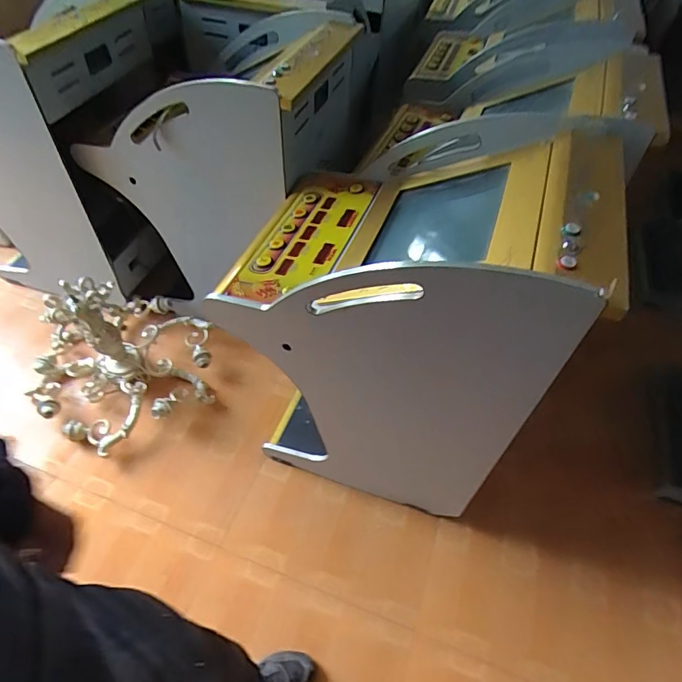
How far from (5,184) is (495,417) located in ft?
5.168

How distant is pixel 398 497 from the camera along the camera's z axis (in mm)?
1277

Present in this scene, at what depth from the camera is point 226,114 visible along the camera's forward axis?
92.4 centimetres

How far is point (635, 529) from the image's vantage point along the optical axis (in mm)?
1367

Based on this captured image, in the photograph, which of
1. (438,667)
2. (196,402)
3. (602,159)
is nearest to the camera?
(602,159)

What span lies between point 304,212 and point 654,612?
1.353 metres

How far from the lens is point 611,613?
1.208 meters

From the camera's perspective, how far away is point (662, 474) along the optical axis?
4.841ft

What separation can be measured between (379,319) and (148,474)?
0.923 m

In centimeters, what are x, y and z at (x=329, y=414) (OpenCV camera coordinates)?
(-2.6, 17.2, 109.2)

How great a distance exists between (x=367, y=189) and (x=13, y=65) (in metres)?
0.919

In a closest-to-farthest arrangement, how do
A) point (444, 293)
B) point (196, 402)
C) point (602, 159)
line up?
point (444, 293), point (602, 159), point (196, 402)

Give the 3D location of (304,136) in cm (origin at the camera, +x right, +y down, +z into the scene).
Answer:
(-7.9, -44.3, 101.0)

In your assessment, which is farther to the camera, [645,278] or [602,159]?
[645,278]

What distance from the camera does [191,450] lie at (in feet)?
4.531

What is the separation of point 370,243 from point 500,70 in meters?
0.686

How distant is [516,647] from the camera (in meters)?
1.123

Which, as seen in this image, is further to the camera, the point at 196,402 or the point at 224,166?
the point at 196,402

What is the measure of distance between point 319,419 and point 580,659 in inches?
33.93

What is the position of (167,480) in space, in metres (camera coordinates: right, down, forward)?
(-0.497, 0.399, 1.335)

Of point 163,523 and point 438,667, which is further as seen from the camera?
point 163,523

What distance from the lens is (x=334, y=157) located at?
47.79 inches

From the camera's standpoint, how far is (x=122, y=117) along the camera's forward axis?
40.32 inches
